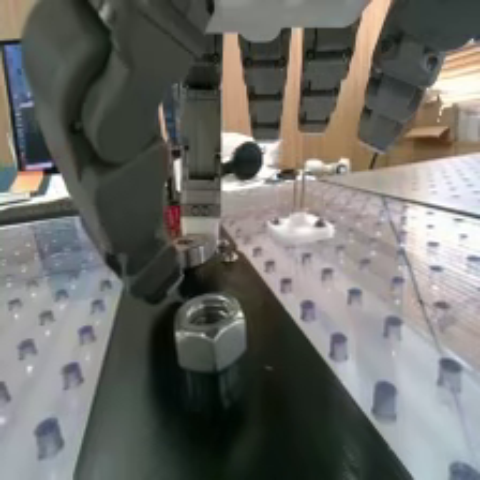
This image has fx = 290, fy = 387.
To sit at the horizontal centre of the frame, the black-framed monitor located at 33,153 should move right.
To place the nut located at 211,331 at the black-framed monitor located at 33,153, the robot would have to move it horizontally to the left in the image.
For the nut located at 211,331 versus the black-framed monitor located at 33,153 in the camera frame, the vertical direction is down.
Pushing the nut located at 211,331 to the black-framed monitor located at 33,153 moves it, in depth from the camera, farther
